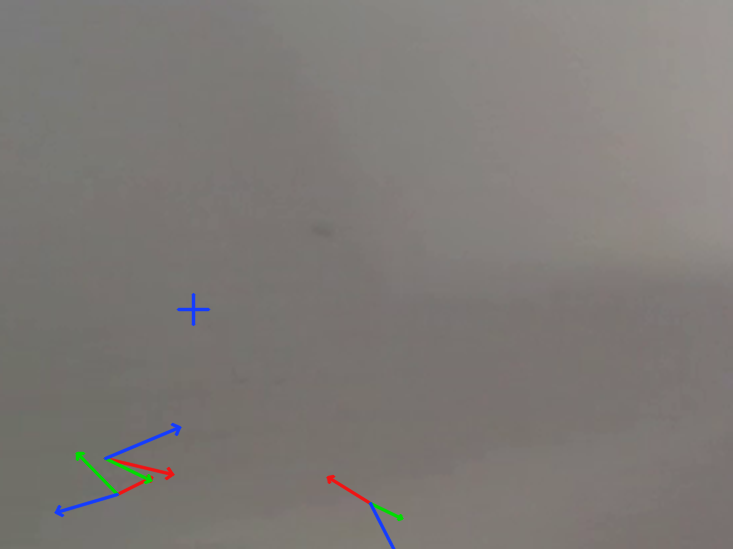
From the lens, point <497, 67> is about 14.2 centimetres away.
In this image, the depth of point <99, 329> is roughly 12.0 centimetres.
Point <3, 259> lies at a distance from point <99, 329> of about 1.3 centimetres.
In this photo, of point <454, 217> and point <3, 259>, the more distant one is point <454, 217>.
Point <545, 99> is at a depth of 14.5 centimetres.
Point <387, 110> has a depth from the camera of 13.5 centimetres.
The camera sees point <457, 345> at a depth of 13.7 centimetres.
